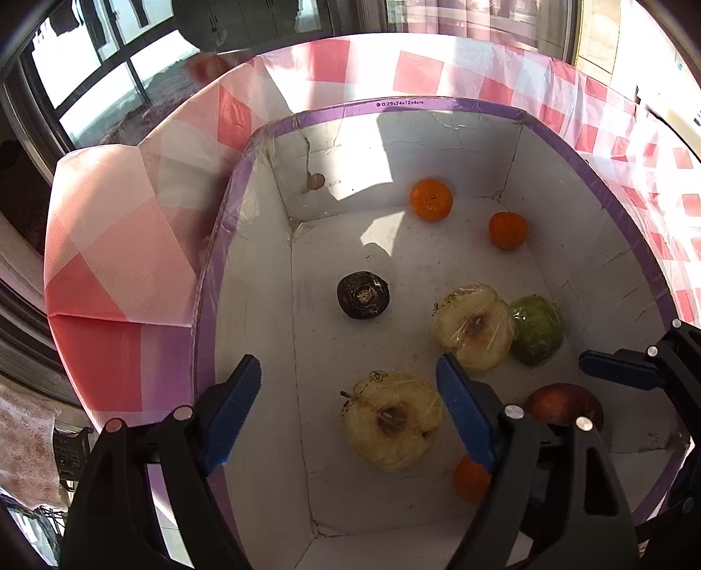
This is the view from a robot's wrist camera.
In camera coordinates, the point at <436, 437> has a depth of 16.5 centimeters.
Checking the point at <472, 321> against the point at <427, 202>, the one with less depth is the point at <472, 321>.
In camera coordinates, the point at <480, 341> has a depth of 16.8 centimeters.
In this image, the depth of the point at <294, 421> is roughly 17.4 centimeters.
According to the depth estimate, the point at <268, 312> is 17.5 centimeters from the camera.
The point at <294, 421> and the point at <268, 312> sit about 8.0 centimeters from each other.
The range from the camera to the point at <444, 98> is 17.6 centimeters.
